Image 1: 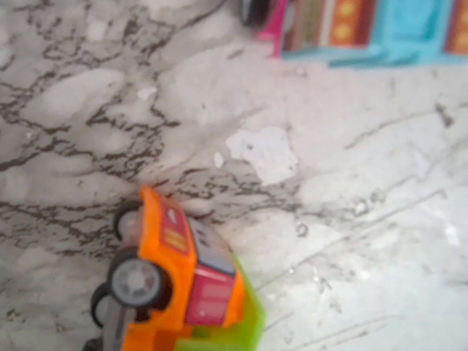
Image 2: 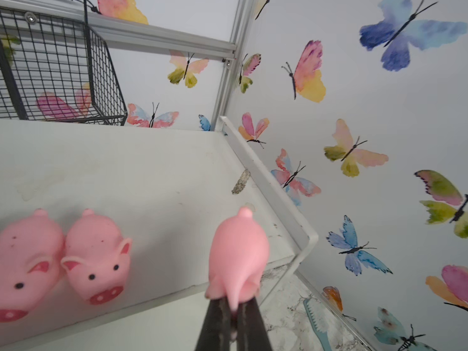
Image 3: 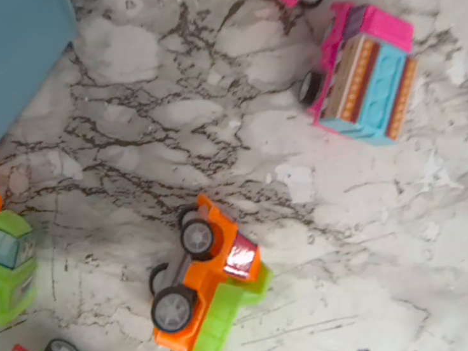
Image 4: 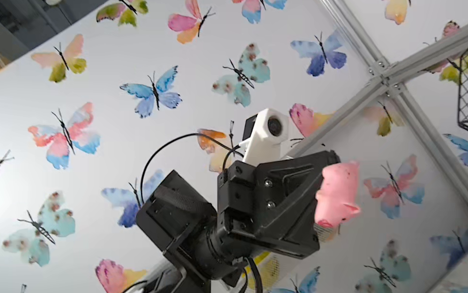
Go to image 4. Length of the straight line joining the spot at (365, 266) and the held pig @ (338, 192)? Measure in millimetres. 630 mm
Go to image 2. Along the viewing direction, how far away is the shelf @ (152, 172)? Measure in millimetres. 202 mm
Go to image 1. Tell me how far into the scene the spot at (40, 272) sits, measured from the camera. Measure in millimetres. 88 mm
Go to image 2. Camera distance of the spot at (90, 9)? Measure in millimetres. 338 mm
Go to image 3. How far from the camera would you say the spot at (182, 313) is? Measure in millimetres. 140 mm
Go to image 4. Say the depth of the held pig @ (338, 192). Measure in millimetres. 236 mm
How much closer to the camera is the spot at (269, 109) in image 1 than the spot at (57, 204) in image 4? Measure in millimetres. 586 mm
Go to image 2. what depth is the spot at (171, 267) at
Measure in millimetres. 141 mm
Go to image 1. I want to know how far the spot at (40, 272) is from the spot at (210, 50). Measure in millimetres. 74 mm
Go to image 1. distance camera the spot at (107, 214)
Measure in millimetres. 87 mm
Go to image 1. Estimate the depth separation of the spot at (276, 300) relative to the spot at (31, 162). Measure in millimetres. 21 mm
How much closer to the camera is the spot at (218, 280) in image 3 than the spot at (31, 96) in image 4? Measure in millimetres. 547 mm
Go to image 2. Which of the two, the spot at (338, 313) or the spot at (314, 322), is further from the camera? The spot at (338, 313)
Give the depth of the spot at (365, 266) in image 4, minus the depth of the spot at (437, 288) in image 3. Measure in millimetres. 591 mm
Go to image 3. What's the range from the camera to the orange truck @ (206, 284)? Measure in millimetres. 144 mm
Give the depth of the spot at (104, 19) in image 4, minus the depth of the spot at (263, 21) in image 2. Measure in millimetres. 231 mm
